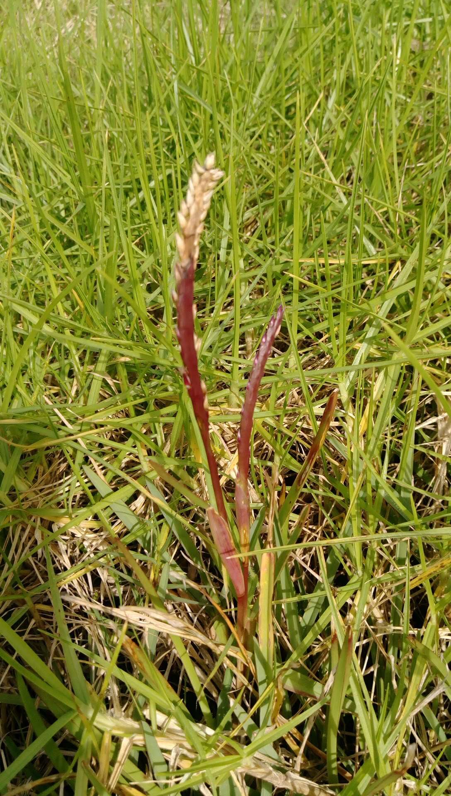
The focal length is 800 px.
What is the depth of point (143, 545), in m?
0.309
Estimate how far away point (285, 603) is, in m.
0.290
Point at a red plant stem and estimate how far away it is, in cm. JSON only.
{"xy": [246, 449], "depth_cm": 23.4}
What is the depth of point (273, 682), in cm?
26.4
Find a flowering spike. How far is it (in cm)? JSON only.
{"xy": [187, 305], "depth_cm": 18.5}
